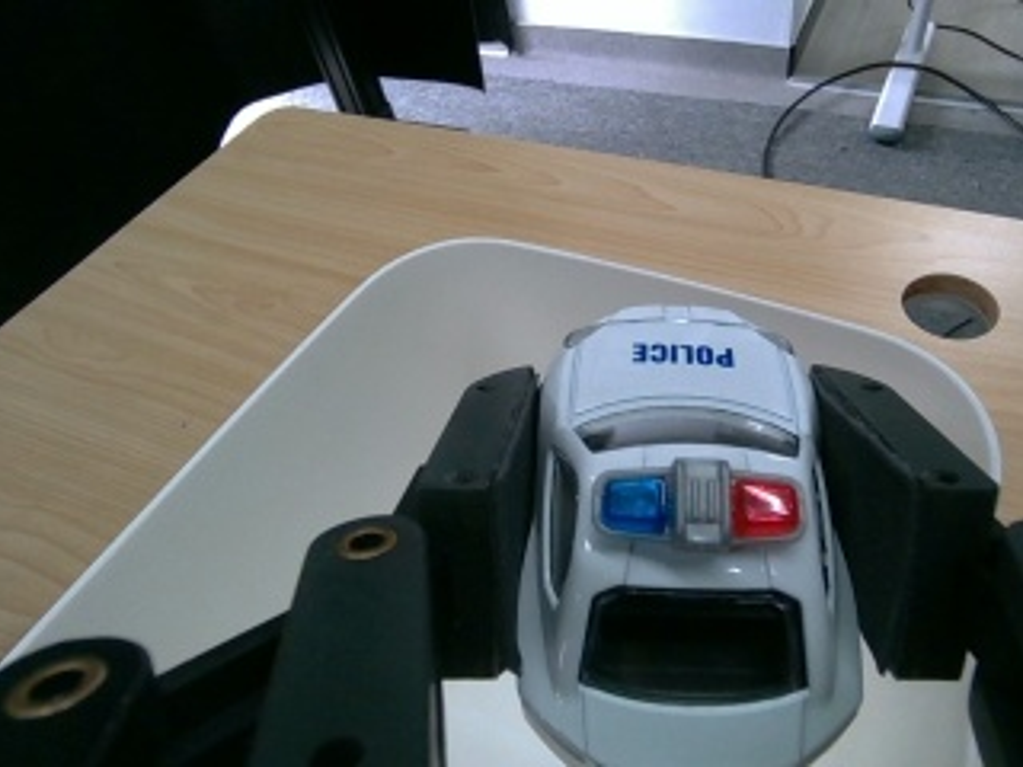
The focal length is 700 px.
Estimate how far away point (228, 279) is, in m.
0.45
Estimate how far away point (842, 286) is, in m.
0.40
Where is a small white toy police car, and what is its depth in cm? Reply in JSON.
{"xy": [692, 624], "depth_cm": 7.5}
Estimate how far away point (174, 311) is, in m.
0.43
